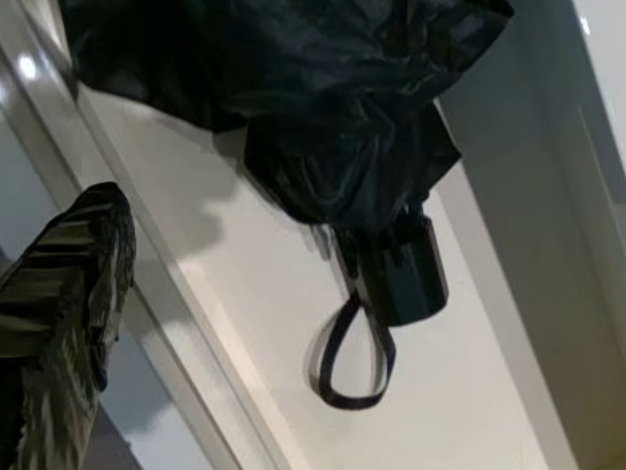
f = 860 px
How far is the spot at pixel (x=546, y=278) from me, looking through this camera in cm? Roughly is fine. 41
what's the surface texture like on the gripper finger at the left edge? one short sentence It has a ridged, wrinkled surface with dark edges.
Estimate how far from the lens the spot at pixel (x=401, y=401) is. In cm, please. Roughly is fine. 41
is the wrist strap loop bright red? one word No
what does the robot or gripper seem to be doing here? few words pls Handling a folding umbrella
